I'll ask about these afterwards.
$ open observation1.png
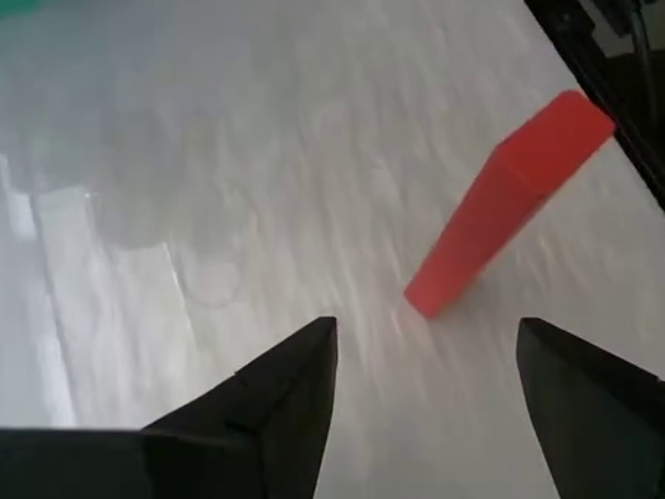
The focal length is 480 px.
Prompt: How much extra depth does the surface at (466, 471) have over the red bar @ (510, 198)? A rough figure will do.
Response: 0.06m.

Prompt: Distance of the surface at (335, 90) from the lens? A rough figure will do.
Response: 0.21m.

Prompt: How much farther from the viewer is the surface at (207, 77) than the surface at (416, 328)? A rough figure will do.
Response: 0.04m.

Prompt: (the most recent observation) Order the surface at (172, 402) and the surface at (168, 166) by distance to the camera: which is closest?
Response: The surface at (172, 402).

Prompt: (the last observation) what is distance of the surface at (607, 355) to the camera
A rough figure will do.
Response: 0.08m.

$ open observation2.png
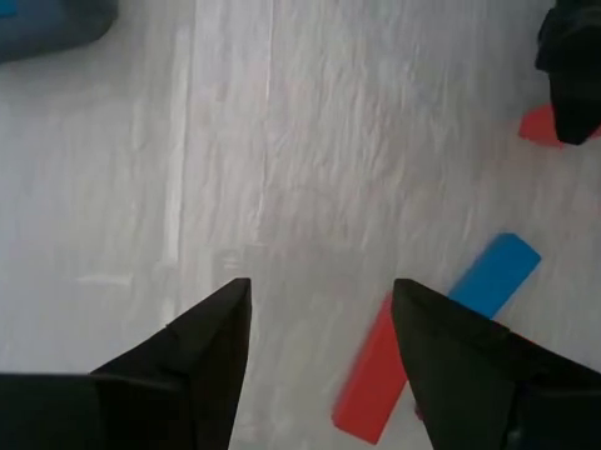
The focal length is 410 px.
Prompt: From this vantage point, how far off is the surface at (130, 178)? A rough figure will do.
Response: 0.26m.

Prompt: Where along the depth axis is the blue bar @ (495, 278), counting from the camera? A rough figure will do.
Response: 0.25m.

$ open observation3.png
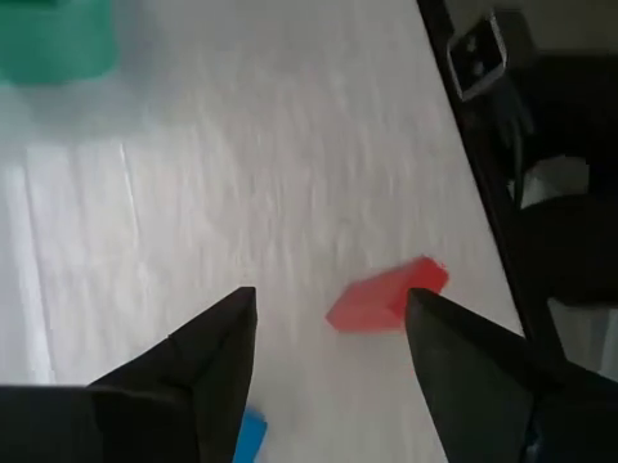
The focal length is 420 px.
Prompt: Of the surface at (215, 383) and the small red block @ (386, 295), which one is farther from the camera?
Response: The small red block @ (386, 295).

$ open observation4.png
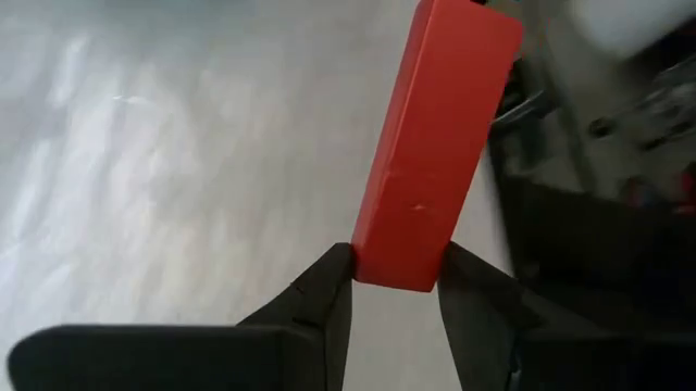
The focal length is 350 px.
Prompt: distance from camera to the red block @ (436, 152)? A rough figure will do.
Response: 0.08m.

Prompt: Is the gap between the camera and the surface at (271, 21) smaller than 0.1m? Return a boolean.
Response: False

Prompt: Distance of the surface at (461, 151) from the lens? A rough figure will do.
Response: 0.08m.

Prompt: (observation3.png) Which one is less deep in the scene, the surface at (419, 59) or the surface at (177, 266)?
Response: The surface at (177, 266).

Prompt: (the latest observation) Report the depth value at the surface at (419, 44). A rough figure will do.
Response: 0.08m.

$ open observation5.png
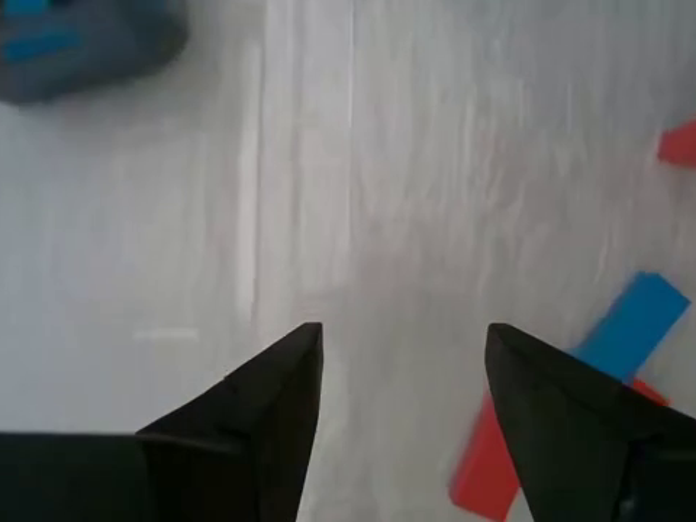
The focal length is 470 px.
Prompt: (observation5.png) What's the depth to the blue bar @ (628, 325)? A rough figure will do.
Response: 0.24m.

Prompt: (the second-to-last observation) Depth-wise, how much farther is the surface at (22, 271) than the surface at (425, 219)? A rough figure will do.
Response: 0.05m.

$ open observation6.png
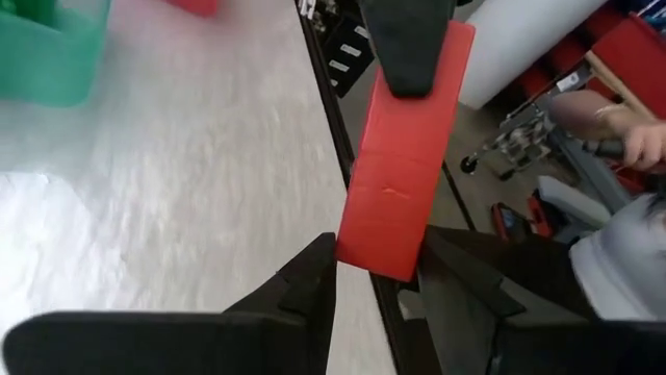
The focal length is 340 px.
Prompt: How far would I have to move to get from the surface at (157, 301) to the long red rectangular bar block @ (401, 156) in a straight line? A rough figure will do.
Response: 0.17m.

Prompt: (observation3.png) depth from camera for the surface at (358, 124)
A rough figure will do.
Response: 0.28m.

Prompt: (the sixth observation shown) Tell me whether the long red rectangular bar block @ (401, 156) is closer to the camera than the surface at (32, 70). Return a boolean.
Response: True

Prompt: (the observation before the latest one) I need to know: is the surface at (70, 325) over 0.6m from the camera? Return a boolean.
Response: False

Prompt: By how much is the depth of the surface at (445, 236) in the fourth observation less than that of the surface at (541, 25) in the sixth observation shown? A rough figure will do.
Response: 2.48m.

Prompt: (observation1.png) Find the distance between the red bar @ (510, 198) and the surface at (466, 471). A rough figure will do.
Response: 0.10m.

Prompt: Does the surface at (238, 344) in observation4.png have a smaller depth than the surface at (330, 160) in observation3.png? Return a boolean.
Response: True

